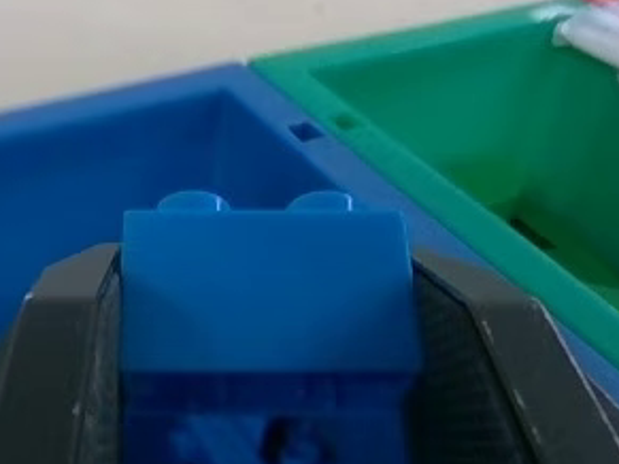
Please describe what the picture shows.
The picture shows a blue toy brick held between two dark gripper fingers, with a blue bin and a green bin side by side on a pale surface behind it.
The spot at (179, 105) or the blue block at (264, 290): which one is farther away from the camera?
the spot at (179, 105)
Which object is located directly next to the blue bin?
A green bin is directly next to the blue bin.
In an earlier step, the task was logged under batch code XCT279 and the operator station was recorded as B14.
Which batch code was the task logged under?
The task was logged under batch code XCT279.
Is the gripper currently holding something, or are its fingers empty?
The gripper is holding an object between its fingers.
